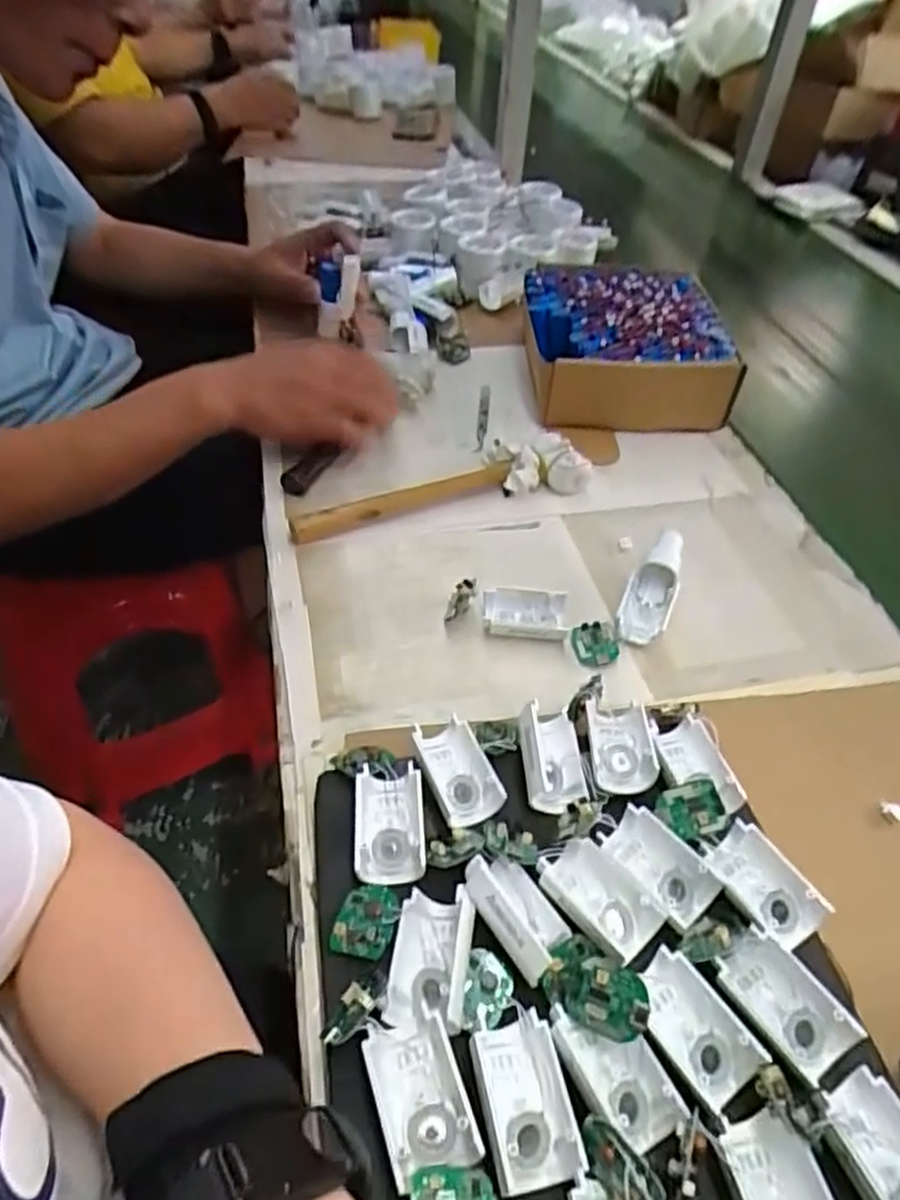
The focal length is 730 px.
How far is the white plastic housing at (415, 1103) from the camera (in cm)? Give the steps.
Endpoints: (364, 1038), (408, 1192)
Real span ≈ 6.5 cm
Span in the image = √((408 − 364)² + (1192 − 1038)²) = 160 px
Distance from the camera = focal length × real span ÷ span in the image = 730 × 6.5 ÷ 160 = 29.7 cm
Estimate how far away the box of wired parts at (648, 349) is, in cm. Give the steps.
Endpoints: (528, 368), (746, 368)
Real span ≈ 21.9 cm
Span in the image = 746 − 528 = 218 px
Distance from the camera = focal length × real span ÷ span in the image = 730 × 21.9 ÷ 218 = 73.3 cm
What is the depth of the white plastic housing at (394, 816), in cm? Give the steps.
Endpoints: (408, 762), (408, 885)
Real span ≈ 6.4 cm
Span in the image = 885 − 762 = 123 px
Distance from the camera = focal length × real span ÷ span in the image = 730 × 6.4 ÷ 123 = 38.0 cm
